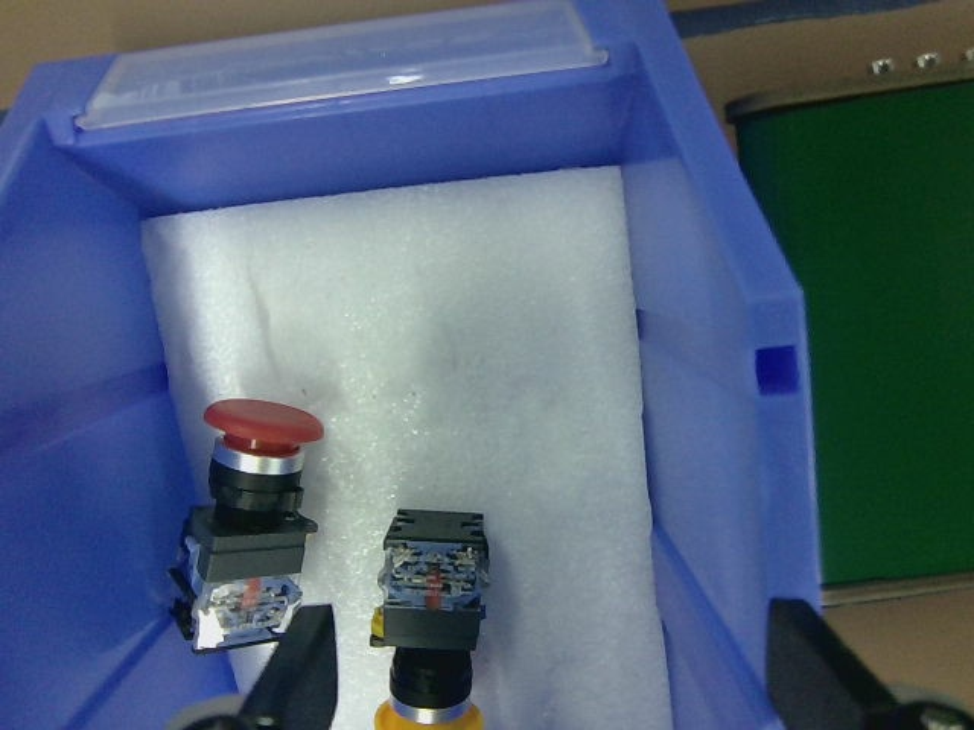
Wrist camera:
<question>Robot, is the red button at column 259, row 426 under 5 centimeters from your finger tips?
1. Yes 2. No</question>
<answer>2</answer>
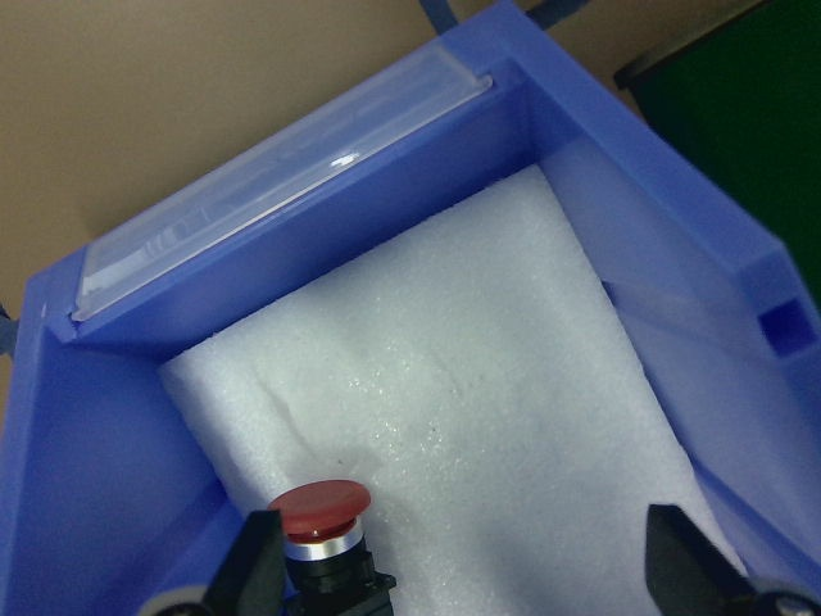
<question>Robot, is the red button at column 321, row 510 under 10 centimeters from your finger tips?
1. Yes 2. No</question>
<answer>1</answer>
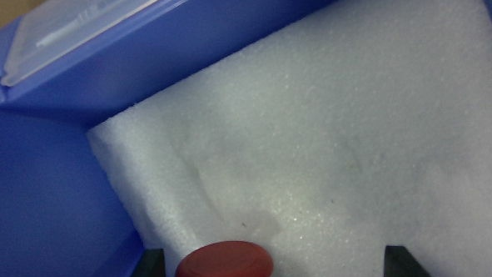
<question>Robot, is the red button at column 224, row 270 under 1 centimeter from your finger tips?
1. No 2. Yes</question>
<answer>1</answer>
